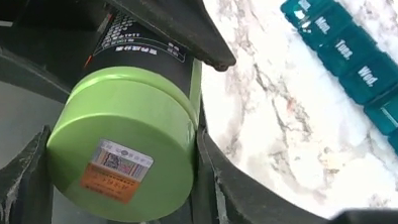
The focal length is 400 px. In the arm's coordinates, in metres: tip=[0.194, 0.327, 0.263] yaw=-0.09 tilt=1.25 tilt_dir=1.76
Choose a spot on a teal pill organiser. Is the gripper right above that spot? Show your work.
Teal pill organiser: pixel (383, 77)
Where the gripper would land: (326, 172)
Error right in the image ≈ 0.057 m
Error up in the image ≈ 0.065 m
Image right, in the arm's axes = (cos(yaw), sin(yaw)) = (cos(-0.09), sin(-0.09)) = (0.996, -0.090)
Image up, in the arm's axes = (-sin(yaw), cos(yaw)) = (0.090, 0.996)
Move = error right × image right + error up × image up = 0.057 × (0.996, -0.090) + 0.065 × (0.090, 0.996) = (0.063, 0.060) m
New position = tip + move = (0.194, 0.327) + (0.063, 0.060) = (0.257, 0.387) m
Distance to move = √(0.063² + 0.060²) = 0.087 m
Lined up (within 0.02 m)? 0.087 ≥ 0.02, so no
